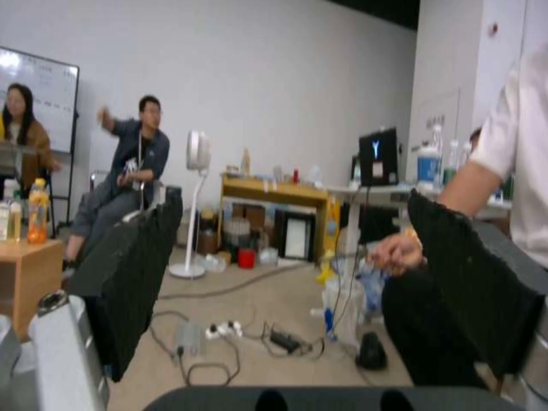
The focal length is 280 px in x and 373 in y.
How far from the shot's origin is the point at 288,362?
55.69 inches

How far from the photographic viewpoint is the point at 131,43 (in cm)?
379.7

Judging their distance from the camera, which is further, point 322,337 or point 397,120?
point 397,120

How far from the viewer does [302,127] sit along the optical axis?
4417 millimetres

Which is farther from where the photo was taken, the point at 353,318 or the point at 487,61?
the point at 487,61

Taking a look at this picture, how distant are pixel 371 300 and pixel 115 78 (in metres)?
3.84

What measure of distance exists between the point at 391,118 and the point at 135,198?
13.724ft

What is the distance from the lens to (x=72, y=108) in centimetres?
357.6

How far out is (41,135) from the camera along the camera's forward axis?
271.8 cm

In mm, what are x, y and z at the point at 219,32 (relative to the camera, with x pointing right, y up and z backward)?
(-838, 1901, -4071)

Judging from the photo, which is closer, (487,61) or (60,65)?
(487,61)

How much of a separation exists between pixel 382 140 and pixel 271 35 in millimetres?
3198

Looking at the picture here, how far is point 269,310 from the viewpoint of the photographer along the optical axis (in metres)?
1.99

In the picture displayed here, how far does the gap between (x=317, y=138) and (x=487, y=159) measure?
387.1cm

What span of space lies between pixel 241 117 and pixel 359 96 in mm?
1999

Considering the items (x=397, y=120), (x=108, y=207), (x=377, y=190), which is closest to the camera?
(x=377, y=190)

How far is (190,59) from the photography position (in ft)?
13.08

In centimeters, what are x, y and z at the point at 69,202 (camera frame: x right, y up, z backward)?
(-269.2, 1.4, -358.1)

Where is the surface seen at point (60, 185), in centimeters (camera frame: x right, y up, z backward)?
(-278.3, 18.5, -354.5)

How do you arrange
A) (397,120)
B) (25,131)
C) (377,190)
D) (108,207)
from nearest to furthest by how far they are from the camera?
(377,190) < (108,207) < (25,131) < (397,120)

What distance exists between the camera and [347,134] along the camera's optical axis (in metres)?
4.62

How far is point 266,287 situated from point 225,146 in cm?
217.5

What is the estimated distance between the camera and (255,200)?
3841 mm
